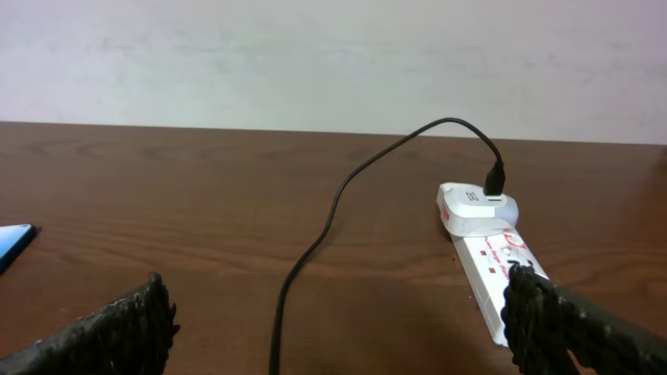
The phone lies ahead of the gripper tips, along the gripper axis, by 0.227 m.
Relative to the end effector, the phone falls on the left.
